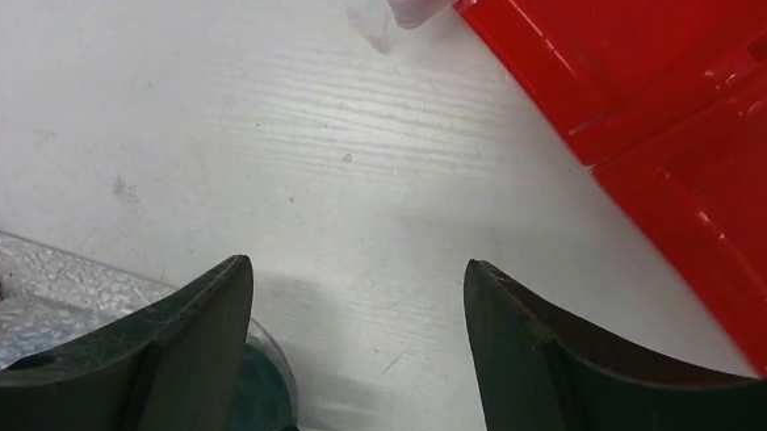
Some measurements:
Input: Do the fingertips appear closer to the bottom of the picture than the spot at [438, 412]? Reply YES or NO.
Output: NO.
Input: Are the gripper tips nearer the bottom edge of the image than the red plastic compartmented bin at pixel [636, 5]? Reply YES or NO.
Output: YES.
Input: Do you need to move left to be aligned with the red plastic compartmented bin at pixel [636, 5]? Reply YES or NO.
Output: NO.
